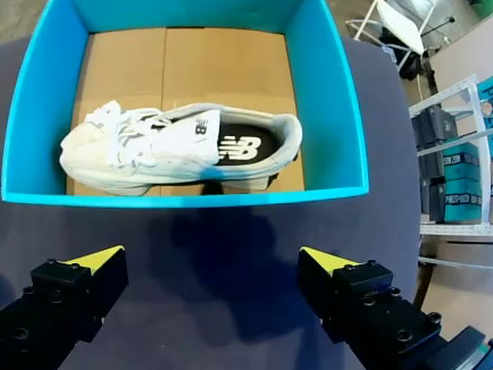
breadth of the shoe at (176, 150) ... 78 millimeters
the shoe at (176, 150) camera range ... 217 millimeters
